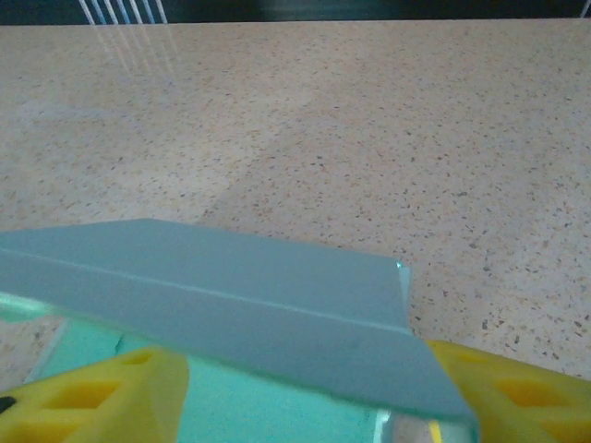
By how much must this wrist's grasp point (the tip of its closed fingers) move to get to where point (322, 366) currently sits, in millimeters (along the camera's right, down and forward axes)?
(4, -5, -19)

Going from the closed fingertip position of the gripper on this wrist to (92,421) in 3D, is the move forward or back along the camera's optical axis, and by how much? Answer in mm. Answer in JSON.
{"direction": "back", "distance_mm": 35}

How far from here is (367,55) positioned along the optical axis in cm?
38.3

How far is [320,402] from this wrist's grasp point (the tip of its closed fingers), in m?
0.098

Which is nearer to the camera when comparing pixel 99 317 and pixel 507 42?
pixel 99 317

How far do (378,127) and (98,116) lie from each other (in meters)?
0.270

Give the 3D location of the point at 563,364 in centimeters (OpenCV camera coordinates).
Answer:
(13.3, 6.9, 17.8)

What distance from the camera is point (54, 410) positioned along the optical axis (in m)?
0.062

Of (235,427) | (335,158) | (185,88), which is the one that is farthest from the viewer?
(185,88)

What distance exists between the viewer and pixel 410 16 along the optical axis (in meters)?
0.425

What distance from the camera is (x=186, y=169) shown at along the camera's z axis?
0.961 feet

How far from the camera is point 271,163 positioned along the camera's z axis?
0.289m

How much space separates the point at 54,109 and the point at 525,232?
0.438 meters

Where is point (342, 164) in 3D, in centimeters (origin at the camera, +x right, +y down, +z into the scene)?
(3.5, -4.7, 28.1)

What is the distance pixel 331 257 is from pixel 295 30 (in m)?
0.334

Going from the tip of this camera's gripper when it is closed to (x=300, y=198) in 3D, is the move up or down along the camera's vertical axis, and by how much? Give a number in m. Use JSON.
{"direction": "up", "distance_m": 0.054}

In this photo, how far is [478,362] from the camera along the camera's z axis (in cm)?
7.7

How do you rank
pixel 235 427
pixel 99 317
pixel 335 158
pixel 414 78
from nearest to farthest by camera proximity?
pixel 99 317 → pixel 235 427 → pixel 335 158 → pixel 414 78

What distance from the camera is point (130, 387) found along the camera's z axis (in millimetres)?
69

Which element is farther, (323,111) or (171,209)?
(323,111)

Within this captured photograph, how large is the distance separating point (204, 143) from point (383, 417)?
0.247 meters

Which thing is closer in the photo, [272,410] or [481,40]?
[272,410]

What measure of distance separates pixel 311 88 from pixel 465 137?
15.1 cm

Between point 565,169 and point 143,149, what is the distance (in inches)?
13.15

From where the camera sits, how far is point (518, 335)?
189mm

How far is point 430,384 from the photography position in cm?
7.0

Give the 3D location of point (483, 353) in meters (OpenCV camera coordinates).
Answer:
(0.043, 0.029, 0.082)
